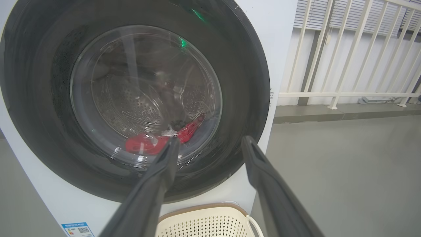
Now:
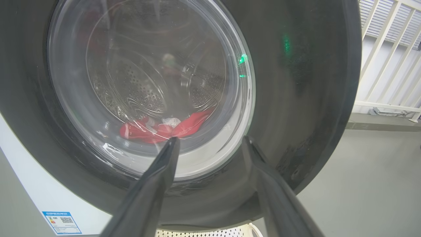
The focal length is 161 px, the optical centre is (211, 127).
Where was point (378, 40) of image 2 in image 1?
[357, 33]
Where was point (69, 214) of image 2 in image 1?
[85, 224]
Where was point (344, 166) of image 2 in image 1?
[335, 156]
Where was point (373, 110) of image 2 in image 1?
[362, 99]
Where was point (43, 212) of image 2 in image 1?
[62, 225]
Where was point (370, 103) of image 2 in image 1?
[357, 93]
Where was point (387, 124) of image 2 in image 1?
[376, 112]
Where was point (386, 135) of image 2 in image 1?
[376, 122]
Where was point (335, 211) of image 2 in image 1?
[328, 198]
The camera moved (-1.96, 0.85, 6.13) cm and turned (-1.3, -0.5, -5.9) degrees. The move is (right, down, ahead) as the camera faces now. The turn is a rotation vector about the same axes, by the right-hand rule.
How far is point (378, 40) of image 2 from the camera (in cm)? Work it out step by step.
Same point in image 1: (357, 33)
Lens distortion: too large to triangulate
Depth by eye ≈ 132.4 cm
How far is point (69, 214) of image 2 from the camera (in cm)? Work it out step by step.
Same point in image 1: (85, 224)
Lens distortion: too large to triangulate
Depth by eye ≈ 39.9 cm
